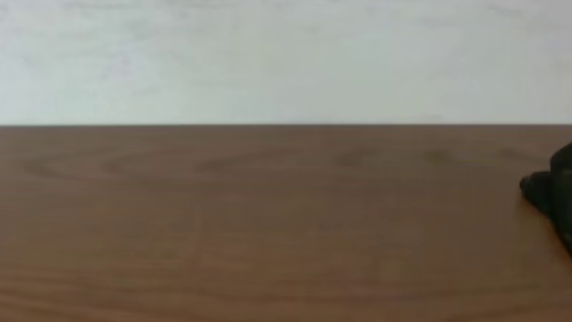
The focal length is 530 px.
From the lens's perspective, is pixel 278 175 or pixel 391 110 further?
pixel 391 110

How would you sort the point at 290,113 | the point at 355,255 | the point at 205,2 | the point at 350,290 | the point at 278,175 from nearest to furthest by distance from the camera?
the point at 350,290 → the point at 355,255 → the point at 278,175 → the point at 205,2 → the point at 290,113

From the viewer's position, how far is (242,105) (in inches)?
24.02

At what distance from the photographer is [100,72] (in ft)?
1.999

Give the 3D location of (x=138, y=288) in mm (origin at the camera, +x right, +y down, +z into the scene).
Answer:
(-104, 90, 367)

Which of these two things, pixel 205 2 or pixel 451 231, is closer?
pixel 451 231

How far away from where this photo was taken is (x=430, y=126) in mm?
597

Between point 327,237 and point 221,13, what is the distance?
283 mm

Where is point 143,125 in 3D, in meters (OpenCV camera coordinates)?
(-0.169, -0.042, 0.630)

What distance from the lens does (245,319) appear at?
1.105 feet

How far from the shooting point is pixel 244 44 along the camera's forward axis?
1.901 feet

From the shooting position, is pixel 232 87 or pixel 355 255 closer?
pixel 355 255

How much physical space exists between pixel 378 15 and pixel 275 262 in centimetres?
29.7

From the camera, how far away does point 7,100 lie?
635mm

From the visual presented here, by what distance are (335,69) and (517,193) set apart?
22.9 cm

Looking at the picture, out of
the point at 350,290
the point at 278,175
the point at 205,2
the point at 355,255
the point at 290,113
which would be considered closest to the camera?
the point at 350,290

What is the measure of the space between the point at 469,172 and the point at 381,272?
17.5 centimetres

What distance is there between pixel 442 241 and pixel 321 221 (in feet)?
0.317

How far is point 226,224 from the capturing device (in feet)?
1.429

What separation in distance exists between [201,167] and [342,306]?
237 millimetres

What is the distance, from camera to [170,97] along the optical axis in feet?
2.016

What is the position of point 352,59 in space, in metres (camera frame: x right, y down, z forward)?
(0.071, -0.107, 0.576)

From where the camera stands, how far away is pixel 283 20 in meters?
0.564
